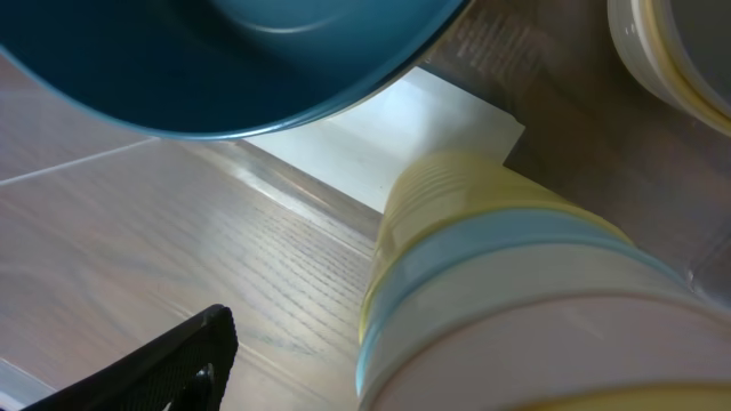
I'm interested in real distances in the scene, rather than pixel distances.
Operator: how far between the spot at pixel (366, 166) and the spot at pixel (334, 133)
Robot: Roughly 2 cm.
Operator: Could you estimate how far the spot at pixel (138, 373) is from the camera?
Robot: Estimated at 7 cm.
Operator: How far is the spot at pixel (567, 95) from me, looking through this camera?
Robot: Somewhere near 17 cm.
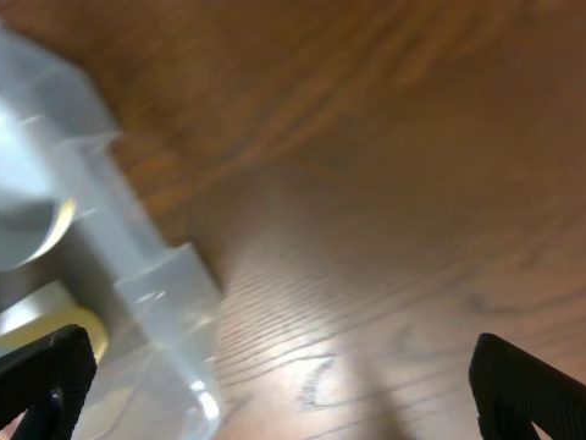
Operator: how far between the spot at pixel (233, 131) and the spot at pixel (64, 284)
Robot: Roughly 20 cm.
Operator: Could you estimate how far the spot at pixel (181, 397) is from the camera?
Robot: Estimated at 36 cm.
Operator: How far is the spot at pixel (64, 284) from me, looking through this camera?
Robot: Somewhere near 34 cm.
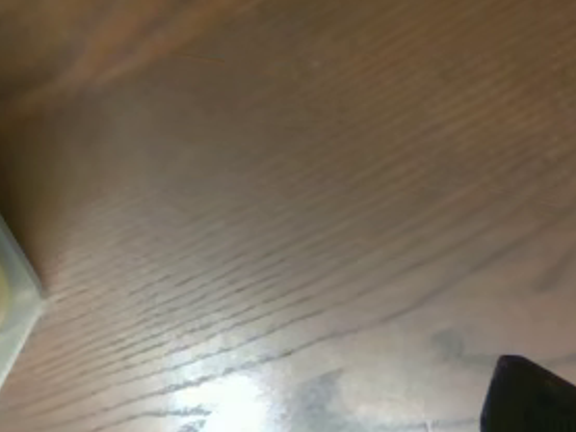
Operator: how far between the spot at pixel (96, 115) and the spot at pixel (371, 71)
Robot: Roughly 13 cm.
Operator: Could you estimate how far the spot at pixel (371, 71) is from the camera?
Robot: Estimated at 32 cm.
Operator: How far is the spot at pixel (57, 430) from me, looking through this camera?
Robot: Somewhere near 37 cm.
